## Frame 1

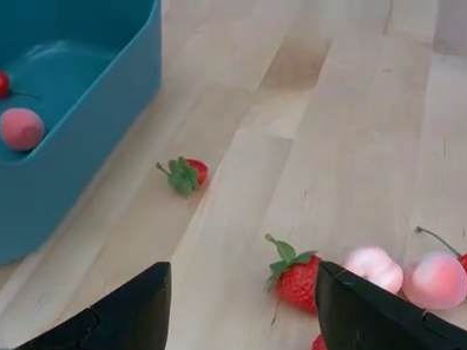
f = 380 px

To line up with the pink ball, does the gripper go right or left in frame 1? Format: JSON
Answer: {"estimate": "left"}
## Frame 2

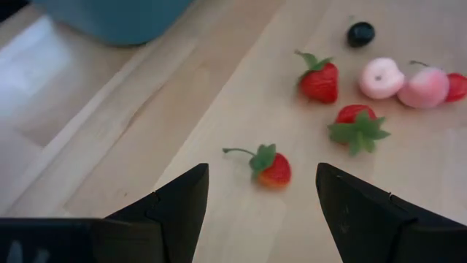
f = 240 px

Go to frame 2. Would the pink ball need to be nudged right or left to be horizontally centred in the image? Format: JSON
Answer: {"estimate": "left"}
